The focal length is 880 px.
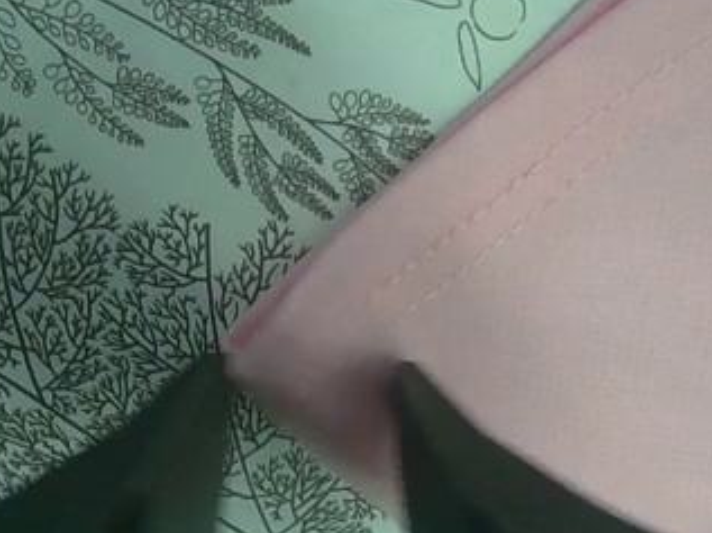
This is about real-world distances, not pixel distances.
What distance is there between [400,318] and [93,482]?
0.225ft

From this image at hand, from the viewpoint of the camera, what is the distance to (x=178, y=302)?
0.477 feet

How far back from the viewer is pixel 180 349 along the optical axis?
0.487 ft

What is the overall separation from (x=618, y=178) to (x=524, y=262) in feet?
0.064

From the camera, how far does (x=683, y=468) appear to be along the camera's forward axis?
162 mm

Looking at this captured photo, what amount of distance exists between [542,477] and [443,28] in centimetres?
6.9

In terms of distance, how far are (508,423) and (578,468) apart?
0.054 ft

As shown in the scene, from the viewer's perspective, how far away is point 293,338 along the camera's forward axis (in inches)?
5.79

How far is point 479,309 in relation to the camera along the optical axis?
0.485 feet

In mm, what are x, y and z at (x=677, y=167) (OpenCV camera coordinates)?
(51, -16, 141)

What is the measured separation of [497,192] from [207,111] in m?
0.047

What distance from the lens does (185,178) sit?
0.138m

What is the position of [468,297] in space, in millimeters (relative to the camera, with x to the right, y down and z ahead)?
(18, 5, 147)

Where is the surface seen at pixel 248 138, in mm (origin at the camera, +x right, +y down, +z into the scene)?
(-17, -20, 137)

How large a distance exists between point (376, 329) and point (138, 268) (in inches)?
1.60

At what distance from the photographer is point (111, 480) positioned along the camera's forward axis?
90 millimetres

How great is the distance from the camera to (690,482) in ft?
0.534

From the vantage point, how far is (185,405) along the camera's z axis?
0.116 metres

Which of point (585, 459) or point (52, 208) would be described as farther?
point (585, 459)
